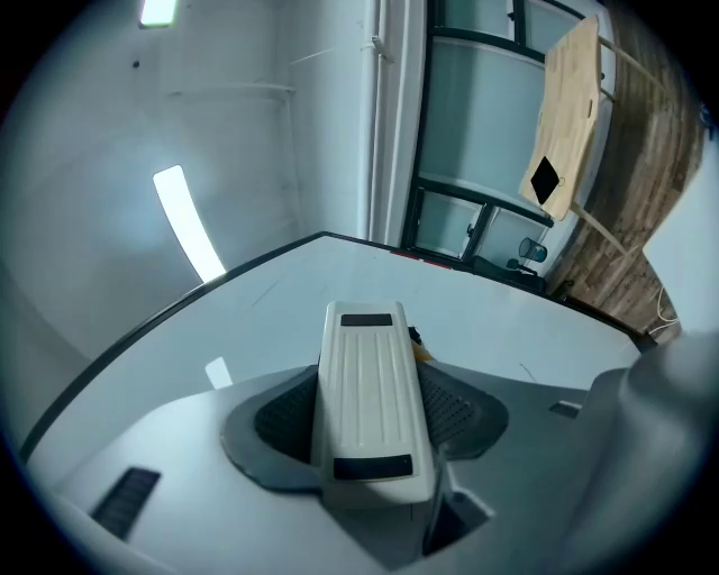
[INFO] range to the surface at (434, 246) (m): 2.2
[INFO] depth at the surface at (458, 167) (m): 1.4
[INFO] distant one of the surface at (449, 213), the eraser near (365, 399): surface at (449, 213)
[INFO] camera proximity the surface at (331, 326) vs the surface at (425, 233): surface at (331, 326)
[INFO] viewer distance to the surface at (288, 183) (m): 1.8
